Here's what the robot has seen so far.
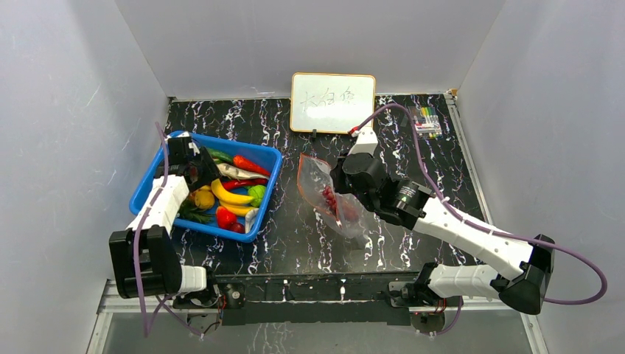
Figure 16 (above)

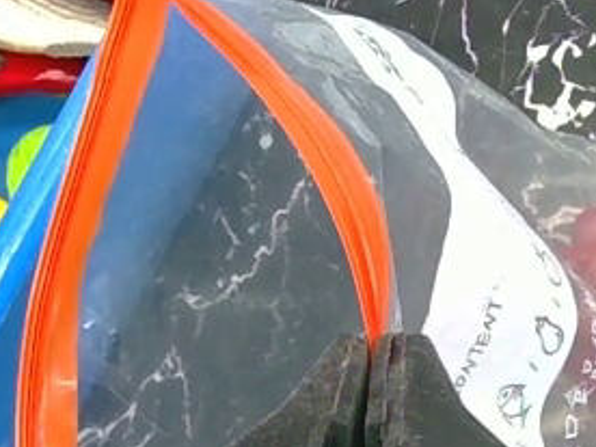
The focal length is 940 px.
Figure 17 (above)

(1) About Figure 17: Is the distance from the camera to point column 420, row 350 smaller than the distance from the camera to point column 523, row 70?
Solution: yes
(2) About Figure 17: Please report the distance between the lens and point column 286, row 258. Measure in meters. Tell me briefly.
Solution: Point column 286, row 258 sits about 0.420 m away.
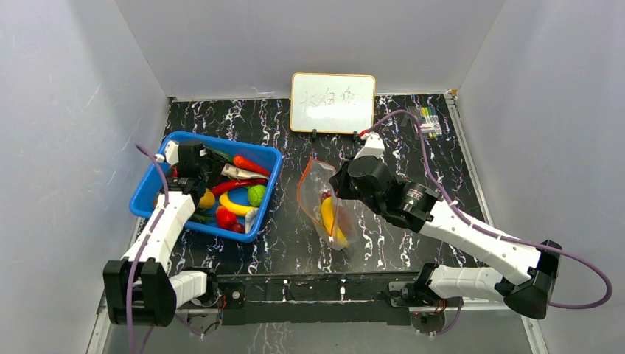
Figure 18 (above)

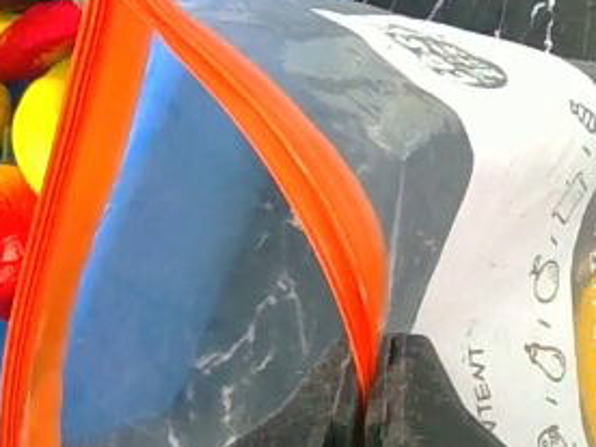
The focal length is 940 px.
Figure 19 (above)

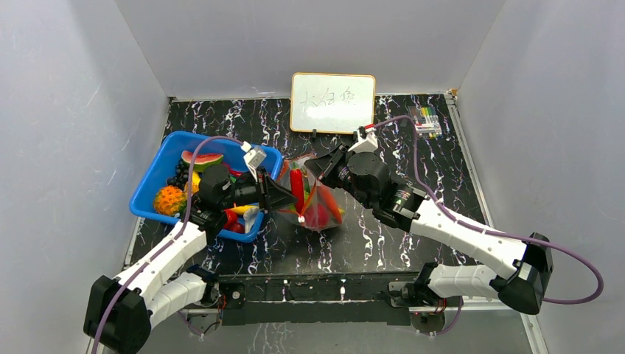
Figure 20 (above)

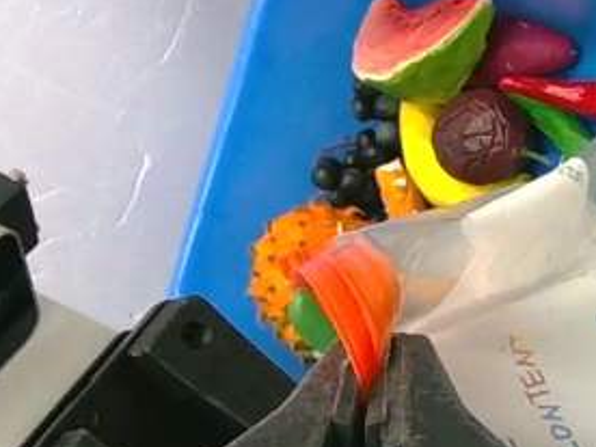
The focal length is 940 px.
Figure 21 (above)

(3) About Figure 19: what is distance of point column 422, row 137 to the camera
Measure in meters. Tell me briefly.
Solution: The depth is 0.154 m.
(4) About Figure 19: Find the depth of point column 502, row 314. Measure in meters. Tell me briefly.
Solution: Looks like 0.159 m.
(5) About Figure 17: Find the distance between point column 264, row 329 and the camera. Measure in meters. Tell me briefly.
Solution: It's roughly 0.416 m from the lens.
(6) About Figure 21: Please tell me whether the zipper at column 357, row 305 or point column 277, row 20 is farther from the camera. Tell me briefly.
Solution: My answer is point column 277, row 20.
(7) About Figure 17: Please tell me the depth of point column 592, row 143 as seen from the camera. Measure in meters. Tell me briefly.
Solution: 0.378 m or so.
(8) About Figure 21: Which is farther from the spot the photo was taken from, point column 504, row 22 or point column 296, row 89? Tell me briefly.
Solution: Point column 296, row 89, by depth.
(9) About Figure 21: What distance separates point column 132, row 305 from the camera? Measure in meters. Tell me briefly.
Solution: 0.734 m from the camera.
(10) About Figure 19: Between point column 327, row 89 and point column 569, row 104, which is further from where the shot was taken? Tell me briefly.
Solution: Point column 569, row 104.
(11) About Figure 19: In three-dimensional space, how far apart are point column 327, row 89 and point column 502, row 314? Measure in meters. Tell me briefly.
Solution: Looks like 0.048 m.
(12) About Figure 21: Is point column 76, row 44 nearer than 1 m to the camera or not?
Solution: yes
